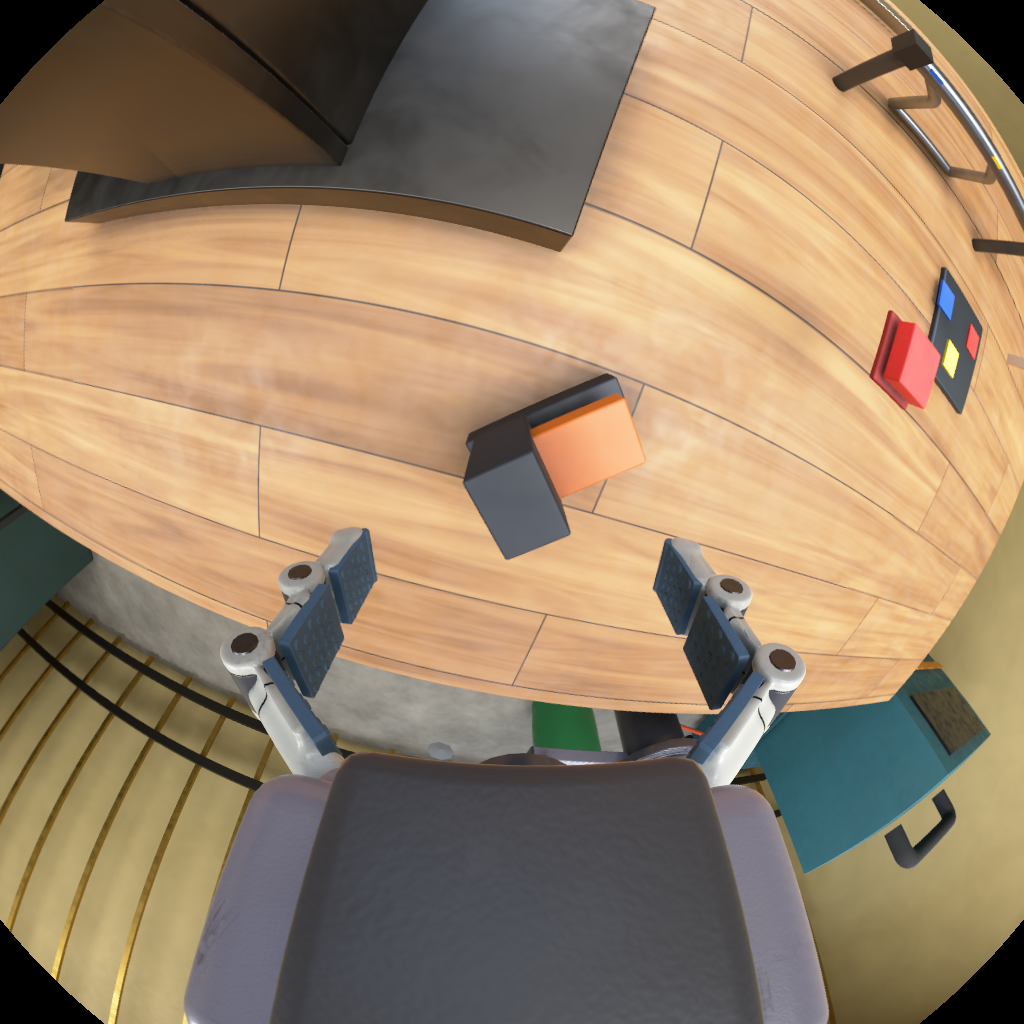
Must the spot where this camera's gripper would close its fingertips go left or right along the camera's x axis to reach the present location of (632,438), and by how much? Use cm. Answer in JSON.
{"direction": "right", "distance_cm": 8.0}

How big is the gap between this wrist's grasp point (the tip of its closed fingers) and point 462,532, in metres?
0.241

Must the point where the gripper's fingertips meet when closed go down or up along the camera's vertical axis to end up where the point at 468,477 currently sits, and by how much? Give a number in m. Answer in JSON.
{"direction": "up", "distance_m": 0.037}

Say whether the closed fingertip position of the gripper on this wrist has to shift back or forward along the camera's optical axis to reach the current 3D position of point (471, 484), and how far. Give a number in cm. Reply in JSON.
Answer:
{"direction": "forward", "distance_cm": 8.5}

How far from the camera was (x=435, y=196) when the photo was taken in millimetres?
196

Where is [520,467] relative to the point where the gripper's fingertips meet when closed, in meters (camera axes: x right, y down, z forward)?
(0.003, -0.042, 0.081)

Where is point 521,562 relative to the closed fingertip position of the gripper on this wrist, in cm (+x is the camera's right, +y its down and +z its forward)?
(0.8, 3.3, 25.2)

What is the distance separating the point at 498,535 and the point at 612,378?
15.1 centimetres

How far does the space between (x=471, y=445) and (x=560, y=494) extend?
0.083m

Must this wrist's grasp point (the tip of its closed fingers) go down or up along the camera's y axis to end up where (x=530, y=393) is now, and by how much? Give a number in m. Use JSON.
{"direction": "up", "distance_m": 0.116}

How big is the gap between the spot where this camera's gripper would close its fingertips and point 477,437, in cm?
18.2

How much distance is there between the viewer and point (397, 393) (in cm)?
31.4

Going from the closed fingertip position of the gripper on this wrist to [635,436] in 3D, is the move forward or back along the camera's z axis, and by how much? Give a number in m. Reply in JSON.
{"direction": "forward", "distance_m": 0.117}

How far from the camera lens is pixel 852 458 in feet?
1.123

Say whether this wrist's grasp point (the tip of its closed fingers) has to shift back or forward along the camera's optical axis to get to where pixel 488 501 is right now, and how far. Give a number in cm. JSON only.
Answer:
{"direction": "forward", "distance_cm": 9.0}

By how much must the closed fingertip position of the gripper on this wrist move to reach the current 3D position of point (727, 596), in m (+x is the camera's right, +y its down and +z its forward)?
(0.061, 0.007, -0.038)

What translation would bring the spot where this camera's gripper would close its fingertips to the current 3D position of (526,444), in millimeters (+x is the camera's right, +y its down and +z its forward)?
(7, -57, 91)

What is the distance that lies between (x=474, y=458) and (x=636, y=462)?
11.2 centimetres

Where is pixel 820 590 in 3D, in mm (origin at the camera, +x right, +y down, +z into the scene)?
(435, 111, 429)

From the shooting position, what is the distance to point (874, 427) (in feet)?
1.063
